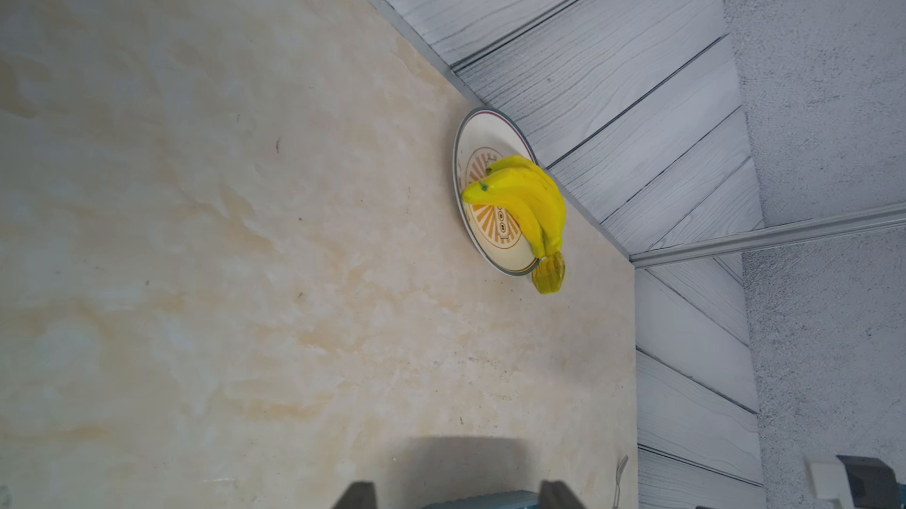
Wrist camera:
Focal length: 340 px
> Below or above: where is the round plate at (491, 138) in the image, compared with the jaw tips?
In the image, the round plate at (491, 138) is above the jaw tips.
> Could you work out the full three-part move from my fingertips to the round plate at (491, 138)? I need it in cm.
6.4 cm right, 5.8 cm up and 42.6 cm forward to reach the round plate.
